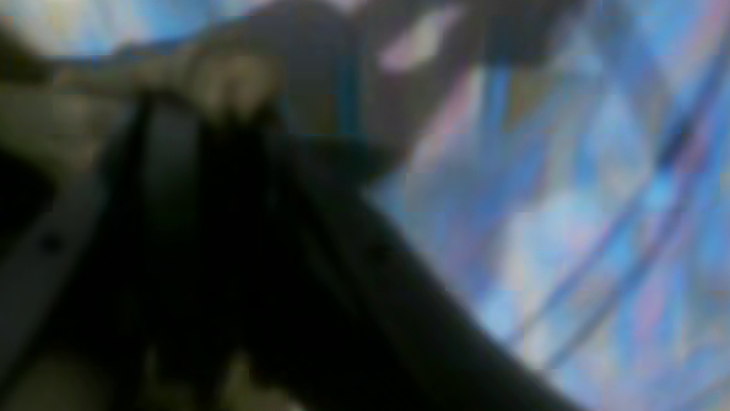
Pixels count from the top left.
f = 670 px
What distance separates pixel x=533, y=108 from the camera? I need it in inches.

6.2 in

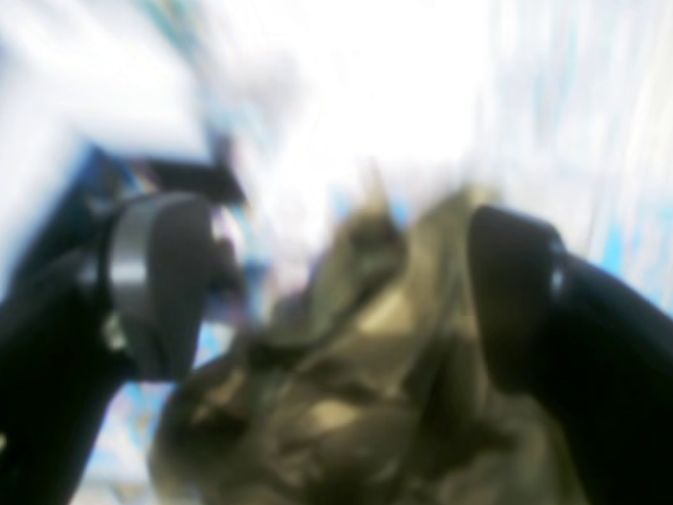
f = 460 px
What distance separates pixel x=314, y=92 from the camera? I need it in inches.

8.8 in

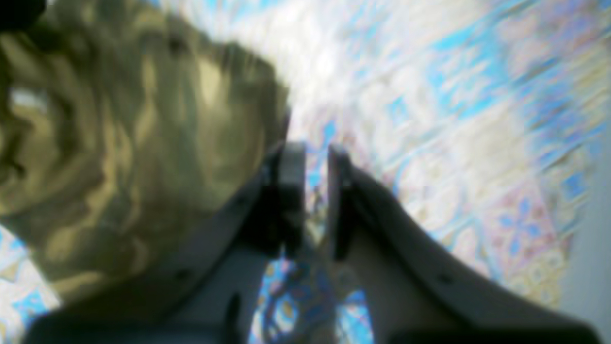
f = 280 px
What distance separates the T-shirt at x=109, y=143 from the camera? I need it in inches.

9.0 in

